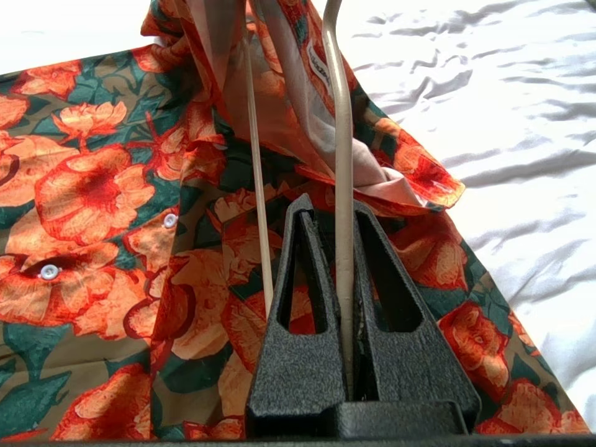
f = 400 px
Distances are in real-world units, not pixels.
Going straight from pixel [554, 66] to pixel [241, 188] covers 46.3 cm.
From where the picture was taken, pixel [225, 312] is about 30.6 cm away.
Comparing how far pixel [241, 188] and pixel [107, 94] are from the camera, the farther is pixel [107, 94].
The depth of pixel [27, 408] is 27.4 cm.
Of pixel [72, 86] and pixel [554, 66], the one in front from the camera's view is pixel [72, 86].
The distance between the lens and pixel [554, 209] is 40.5 cm.
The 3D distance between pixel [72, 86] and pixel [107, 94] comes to 3.6 cm.
